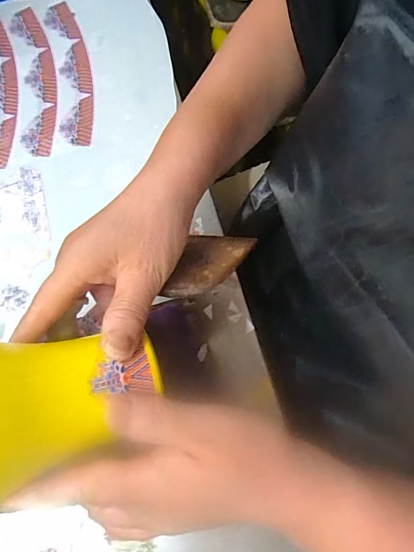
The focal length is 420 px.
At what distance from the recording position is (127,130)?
0.423 m

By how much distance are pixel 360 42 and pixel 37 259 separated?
31.1 centimetres

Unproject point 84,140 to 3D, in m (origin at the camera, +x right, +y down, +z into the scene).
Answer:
(-0.128, -0.143, 0.414)

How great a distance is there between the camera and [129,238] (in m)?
0.242

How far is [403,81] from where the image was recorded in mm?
197

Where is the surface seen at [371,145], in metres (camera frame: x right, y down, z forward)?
(0.089, -0.072, 0.223)

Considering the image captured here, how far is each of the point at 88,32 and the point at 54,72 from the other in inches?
2.66

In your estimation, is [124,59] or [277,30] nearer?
[277,30]

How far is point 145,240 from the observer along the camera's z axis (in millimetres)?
242

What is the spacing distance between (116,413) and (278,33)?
0.291m

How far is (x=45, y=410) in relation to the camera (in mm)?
224

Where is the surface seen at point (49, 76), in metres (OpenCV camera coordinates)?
(-0.178, -0.226, 0.442)

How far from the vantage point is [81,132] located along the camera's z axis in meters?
0.417

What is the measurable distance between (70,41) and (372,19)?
0.386 metres

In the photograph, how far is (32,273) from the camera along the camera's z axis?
37.6 cm

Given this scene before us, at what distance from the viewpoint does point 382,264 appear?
0.245 meters

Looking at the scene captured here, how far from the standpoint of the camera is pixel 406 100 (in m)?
0.199

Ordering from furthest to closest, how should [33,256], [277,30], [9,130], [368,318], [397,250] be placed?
[9,130], [33,256], [277,30], [368,318], [397,250]

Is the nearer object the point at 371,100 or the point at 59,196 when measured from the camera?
the point at 371,100

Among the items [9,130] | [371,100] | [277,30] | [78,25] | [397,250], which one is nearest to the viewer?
[371,100]

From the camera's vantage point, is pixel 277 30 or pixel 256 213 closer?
pixel 277 30

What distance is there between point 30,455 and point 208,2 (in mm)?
610

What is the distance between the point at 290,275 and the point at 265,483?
185 millimetres
